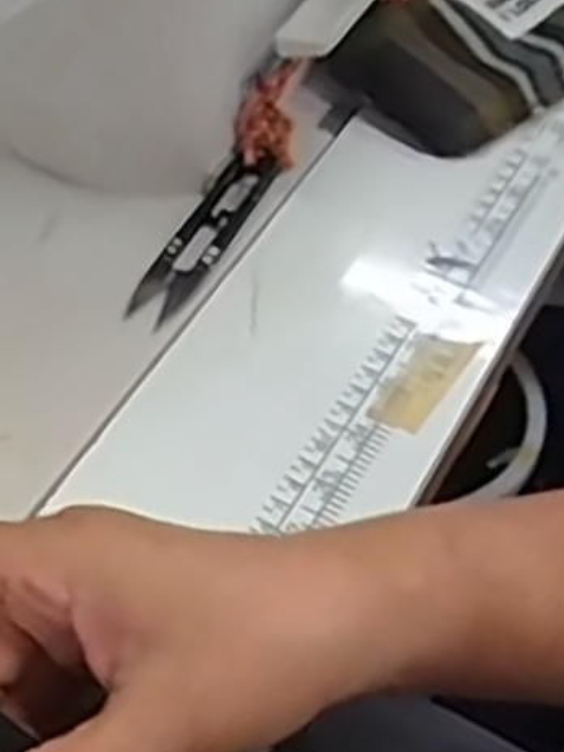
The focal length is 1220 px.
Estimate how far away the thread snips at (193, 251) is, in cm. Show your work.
Edges: (276, 161), (156, 323)
Real span ~ 8.2 cm
Span in the image = sqrt((276 - 156)**2 + (323 - 161)**2) = 202 px
Depth = focal length * real span / span in the image = 1220 * 8.2 / 202 = 49.5 cm
